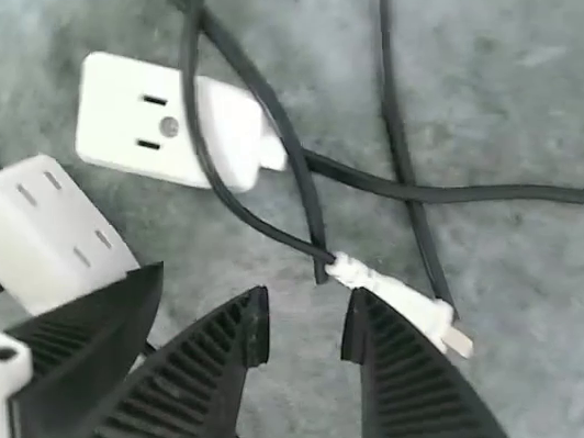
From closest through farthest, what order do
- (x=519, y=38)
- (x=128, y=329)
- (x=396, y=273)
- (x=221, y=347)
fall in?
1. (x=221, y=347)
2. (x=128, y=329)
3. (x=519, y=38)
4. (x=396, y=273)

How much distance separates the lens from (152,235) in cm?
16.4

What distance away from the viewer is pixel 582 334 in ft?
0.569

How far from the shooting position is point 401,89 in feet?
0.496

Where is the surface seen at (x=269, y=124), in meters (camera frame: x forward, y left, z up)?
(0.137, 0.006, 0.026)

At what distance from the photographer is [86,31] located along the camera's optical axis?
0.147 meters

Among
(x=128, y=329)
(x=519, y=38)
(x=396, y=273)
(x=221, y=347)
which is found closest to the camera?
(x=221, y=347)

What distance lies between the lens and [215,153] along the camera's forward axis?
136mm

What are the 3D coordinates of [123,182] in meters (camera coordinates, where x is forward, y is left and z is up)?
(0.159, 0.053, 0.011)

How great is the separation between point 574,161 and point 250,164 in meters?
0.104

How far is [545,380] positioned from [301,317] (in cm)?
9.4

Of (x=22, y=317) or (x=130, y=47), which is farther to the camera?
(x=22, y=317)

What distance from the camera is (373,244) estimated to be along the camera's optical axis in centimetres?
16.4

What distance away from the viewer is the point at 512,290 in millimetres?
169

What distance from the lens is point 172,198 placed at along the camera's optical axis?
0.526 feet

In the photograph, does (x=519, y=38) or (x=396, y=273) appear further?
(x=396, y=273)

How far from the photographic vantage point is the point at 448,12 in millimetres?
145

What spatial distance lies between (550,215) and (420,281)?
48 millimetres

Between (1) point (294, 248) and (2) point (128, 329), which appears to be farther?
(1) point (294, 248)

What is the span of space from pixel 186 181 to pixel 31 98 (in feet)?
0.185

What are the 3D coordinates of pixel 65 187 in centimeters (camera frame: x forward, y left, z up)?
(15.1, 6.7, 0.9)

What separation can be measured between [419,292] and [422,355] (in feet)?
0.229

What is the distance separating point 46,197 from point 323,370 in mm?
106
